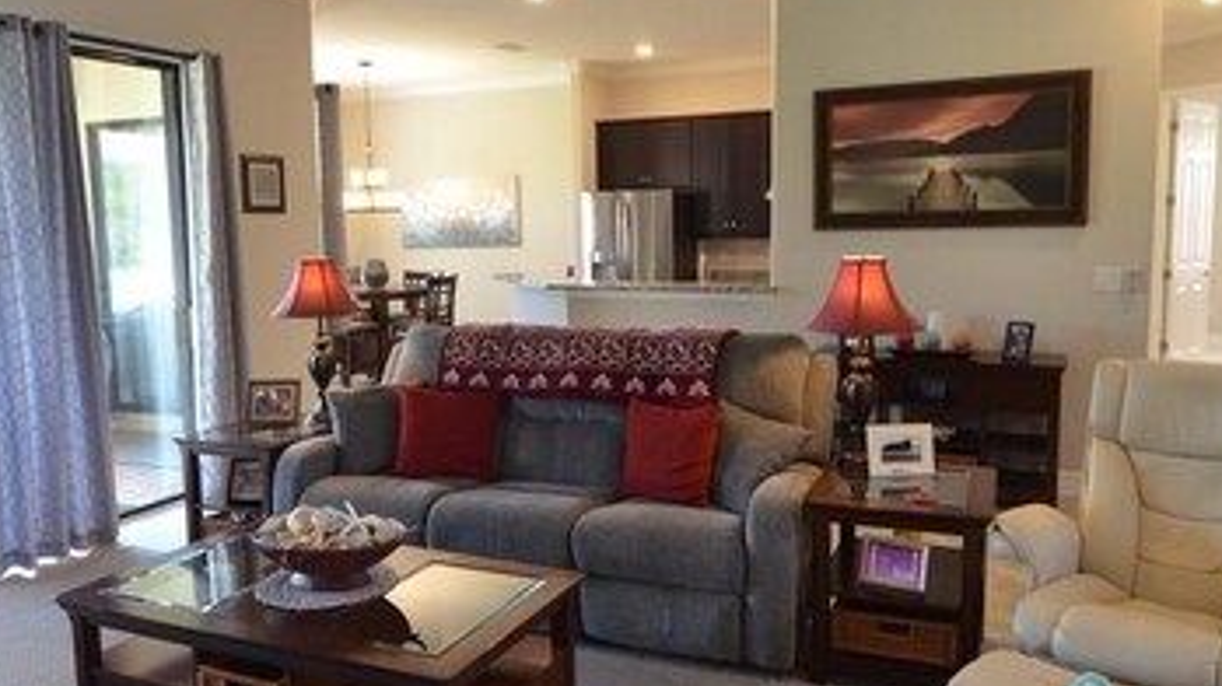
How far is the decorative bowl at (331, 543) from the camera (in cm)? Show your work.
Edge pixels: (253, 537), (407, 537)
Actual span: about 38.0 cm
Span in pixels = 407 - 253 = 154 px
Focal length: about 970 px
Distance = focal length * actual span / span in pixels = 970 * 38.0 / 154 = 239.4 cm
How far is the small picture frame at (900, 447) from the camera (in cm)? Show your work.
Edge pixels: (866, 450), (935, 450)
Actual span: about 21.9 cm
Span in pixels = 935 - 866 = 69 px
Distance = focal length * actual span / span in pixels = 970 * 21.9 / 69 = 307.9 cm
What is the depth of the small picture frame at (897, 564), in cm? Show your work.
Edge pixels: (856, 563), (929, 563)
Actual span: about 21.9 cm
Span in pixels = 929 - 856 = 73 px
Distance = focal length * actual span / span in pixels = 970 * 21.9 / 73 = 291.0 cm
